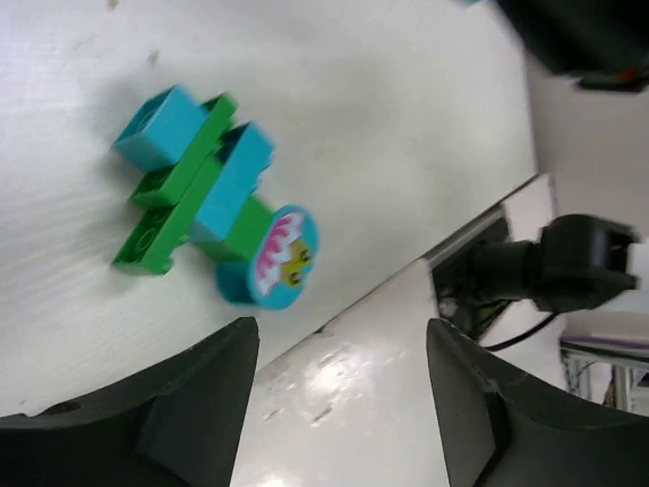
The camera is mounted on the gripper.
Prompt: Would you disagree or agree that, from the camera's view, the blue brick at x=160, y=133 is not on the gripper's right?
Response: agree

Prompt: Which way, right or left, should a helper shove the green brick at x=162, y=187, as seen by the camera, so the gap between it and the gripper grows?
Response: left

